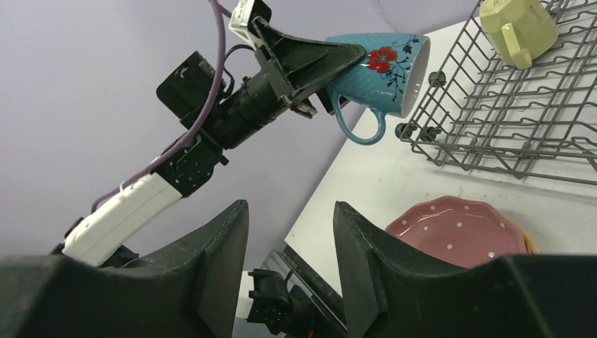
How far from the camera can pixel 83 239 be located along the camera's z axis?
0.40 m

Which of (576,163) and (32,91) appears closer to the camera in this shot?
(576,163)

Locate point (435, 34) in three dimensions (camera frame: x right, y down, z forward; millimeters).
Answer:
(373, -360, 812)

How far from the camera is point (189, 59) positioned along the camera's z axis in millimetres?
345

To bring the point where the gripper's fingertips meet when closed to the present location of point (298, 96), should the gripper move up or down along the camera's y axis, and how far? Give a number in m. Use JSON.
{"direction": "up", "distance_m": 0.090}

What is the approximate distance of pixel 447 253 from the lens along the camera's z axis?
39.6cm

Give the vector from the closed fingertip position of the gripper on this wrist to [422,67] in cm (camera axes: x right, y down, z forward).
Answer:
(12.7, -11.8, 15.0)

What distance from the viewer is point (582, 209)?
1.148 feet

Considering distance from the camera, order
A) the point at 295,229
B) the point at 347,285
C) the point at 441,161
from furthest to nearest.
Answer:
the point at 295,229
the point at 441,161
the point at 347,285

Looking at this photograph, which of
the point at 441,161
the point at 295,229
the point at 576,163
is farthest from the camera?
the point at 295,229

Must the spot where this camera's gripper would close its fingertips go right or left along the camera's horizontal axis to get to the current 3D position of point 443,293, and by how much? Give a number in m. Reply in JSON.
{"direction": "right", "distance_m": 0.025}

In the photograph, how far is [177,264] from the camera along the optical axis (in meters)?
0.07

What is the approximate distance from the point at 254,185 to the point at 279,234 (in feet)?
0.54

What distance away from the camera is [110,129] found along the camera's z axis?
0.67m

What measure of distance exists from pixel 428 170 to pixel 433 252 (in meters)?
0.20

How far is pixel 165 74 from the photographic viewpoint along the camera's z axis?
698mm

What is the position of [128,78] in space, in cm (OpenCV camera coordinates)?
(-37.2, -19.9, 67.1)

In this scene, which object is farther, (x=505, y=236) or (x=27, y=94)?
(x=27, y=94)

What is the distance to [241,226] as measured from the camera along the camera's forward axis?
0.13 m

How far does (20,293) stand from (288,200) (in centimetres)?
83.5

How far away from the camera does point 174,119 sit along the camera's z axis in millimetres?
716

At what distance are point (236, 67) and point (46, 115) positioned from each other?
16.37 inches

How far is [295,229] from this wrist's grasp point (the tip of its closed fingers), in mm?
706

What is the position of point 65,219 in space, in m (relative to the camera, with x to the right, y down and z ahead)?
(-0.505, 0.111, 0.659)

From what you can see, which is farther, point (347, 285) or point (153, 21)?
point (153, 21)

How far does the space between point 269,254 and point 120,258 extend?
0.45 metres

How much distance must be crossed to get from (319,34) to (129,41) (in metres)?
0.47
